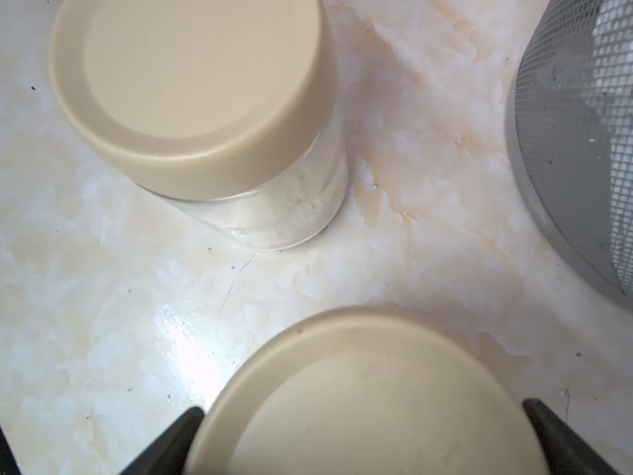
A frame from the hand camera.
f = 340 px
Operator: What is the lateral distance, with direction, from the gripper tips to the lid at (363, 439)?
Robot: Left by 1 millimetre.
